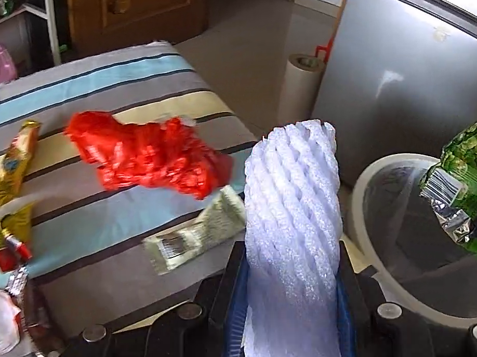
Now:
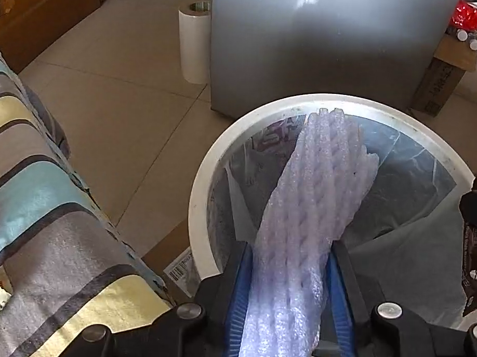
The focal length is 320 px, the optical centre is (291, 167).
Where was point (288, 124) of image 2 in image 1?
[404, 173]
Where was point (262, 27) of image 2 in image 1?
[363, 94]
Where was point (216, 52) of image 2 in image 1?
[318, 105]
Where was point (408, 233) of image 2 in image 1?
[461, 263]
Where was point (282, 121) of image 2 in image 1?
[400, 169]
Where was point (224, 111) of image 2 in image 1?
hidden
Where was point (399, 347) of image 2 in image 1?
on the gripper
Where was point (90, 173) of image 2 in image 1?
hidden
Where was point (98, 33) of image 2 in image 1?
[199, 58]
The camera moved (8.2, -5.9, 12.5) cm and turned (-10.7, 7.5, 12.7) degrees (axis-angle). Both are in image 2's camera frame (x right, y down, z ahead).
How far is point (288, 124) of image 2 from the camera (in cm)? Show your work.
In image 1: (404, 173)
Lens distortion: too large to triangulate
Estimated depth ≈ 28.9 cm
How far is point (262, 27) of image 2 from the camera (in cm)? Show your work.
In image 1: (363, 94)
Lens distortion: too large to triangulate
Estimated depth ≈ 61.3 cm
